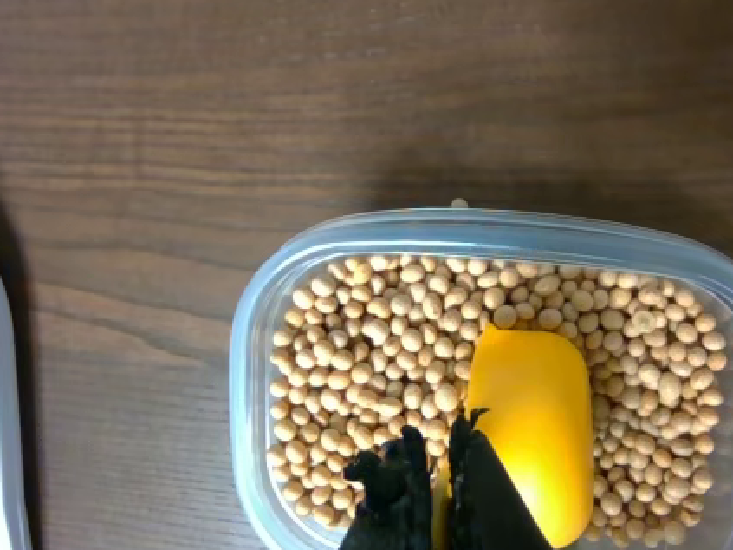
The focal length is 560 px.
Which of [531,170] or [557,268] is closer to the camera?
[557,268]

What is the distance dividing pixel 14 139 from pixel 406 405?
8.75 inches

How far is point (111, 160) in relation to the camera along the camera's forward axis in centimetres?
26.0

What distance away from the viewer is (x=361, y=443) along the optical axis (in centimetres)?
17.8

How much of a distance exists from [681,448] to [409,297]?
98 millimetres

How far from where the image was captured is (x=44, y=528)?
0.306 m

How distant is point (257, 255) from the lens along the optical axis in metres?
0.247

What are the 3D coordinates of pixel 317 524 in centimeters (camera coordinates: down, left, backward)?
(8.1, 1.5, -18.4)

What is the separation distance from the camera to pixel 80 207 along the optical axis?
10.56 inches

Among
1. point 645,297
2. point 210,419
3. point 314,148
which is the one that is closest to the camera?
point 645,297

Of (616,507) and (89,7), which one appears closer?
(616,507)

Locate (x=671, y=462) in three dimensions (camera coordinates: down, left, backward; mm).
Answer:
(59, -97, -169)

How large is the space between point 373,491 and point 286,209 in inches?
6.89

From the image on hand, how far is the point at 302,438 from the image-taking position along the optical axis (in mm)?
181

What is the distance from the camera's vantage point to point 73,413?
288 millimetres

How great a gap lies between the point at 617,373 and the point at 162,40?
0.730ft

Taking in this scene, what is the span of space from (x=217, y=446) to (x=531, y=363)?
16.9 cm

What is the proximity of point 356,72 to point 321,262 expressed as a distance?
3.64 inches

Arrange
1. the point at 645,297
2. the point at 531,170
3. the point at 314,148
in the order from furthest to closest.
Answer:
1. the point at 314,148
2. the point at 531,170
3. the point at 645,297

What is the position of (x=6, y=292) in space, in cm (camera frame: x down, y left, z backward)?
(0.8, 16.6, -27.6)

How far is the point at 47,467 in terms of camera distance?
299mm

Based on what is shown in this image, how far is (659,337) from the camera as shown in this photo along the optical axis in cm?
16.5

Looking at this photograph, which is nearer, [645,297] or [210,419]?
[645,297]
